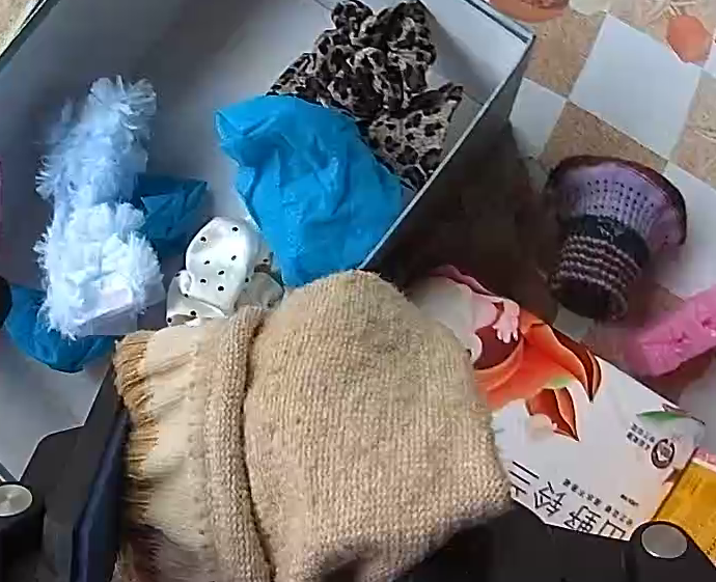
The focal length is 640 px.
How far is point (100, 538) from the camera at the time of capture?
7.7cm

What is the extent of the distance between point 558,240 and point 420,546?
0.246m

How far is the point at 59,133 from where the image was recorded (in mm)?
298

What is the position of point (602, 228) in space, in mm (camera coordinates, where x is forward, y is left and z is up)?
(273, -111, 25)

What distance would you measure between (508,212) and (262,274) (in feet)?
0.433

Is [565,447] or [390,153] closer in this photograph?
[565,447]

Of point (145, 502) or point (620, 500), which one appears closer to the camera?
point (145, 502)

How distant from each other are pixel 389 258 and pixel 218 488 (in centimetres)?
17.9

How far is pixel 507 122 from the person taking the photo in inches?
12.99

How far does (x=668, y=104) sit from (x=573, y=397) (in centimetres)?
18.1

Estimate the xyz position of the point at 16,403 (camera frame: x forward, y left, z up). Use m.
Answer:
(0.300, 0.176, -0.064)

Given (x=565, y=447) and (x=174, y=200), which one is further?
(x=174, y=200)

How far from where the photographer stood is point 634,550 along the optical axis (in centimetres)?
7.6

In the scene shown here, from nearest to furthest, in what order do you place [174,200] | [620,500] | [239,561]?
[239,561]
[620,500]
[174,200]

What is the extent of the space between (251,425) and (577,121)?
294mm

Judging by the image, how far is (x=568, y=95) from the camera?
0.327 meters

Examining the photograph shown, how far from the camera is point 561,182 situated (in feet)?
0.973

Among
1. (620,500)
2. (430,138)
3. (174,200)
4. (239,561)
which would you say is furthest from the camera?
(174,200)

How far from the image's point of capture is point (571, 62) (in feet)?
1.076

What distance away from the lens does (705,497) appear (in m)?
0.218

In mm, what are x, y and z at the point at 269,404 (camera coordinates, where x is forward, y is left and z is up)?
(88, 12, -16)

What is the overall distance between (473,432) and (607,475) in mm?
195

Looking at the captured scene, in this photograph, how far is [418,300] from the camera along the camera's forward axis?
26.4 cm
